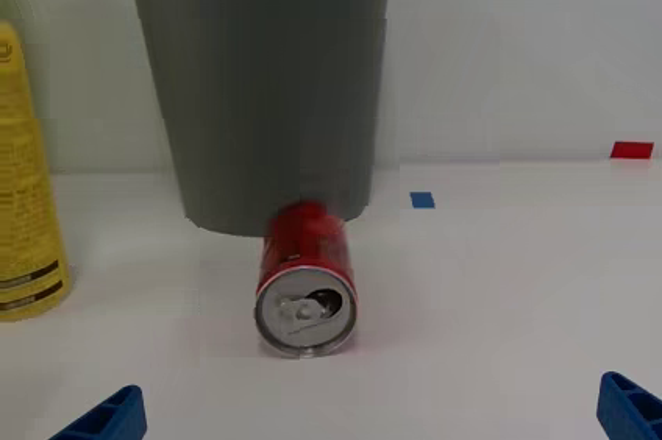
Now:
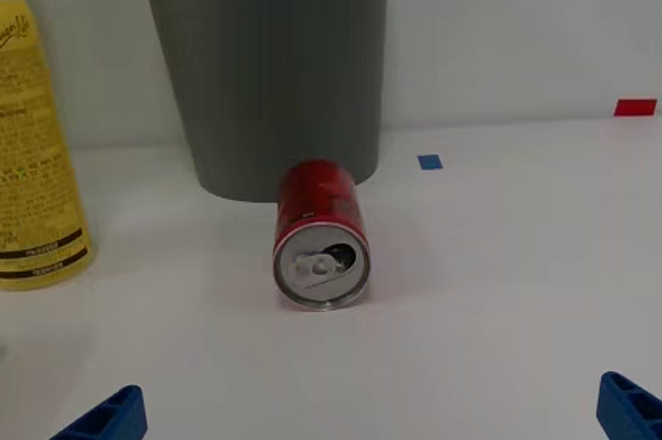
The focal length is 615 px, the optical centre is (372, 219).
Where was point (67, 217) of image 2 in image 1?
[43, 249]
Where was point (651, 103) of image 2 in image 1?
[648, 147]
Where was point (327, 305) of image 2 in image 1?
[310, 351]
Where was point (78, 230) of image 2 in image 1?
[54, 262]
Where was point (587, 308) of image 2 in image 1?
[583, 363]
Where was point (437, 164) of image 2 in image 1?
[430, 203]
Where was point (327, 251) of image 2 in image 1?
[311, 296]
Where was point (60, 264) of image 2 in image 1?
[32, 298]
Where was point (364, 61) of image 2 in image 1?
[359, 97]
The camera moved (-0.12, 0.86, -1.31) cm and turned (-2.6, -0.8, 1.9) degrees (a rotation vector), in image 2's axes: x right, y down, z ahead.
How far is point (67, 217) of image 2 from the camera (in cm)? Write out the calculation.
Same point in image 1: (43, 249)
Lens distortion: small
Without the rotation = (43, 249) rotated by (2.6, 0.8, -1.9) degrees = (55, 232)
Disparity in y = 232 - 217 = 15 px
Pixels from centre = 232 - 219 = 13 px
Depth = (focal length * move down - pixels from centre * move ahead) / disparity = (615 * 0.86 - 13 * (-1.31)) / 15 = (528.9 - (-17.03)) / 15 = 545.93 / 15 = 36.4 cm
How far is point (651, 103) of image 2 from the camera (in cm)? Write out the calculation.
Same point in image 1: (648, 147)
Lens distortion: small
Without the rotation = (648, 147) rotated by (2.6, 0.8, -1.9) degrees = (657, 109)
Disparity in x = 657 - 651 = 6 px, too small to triangulate
Estimated depth ~ 65.9 cm
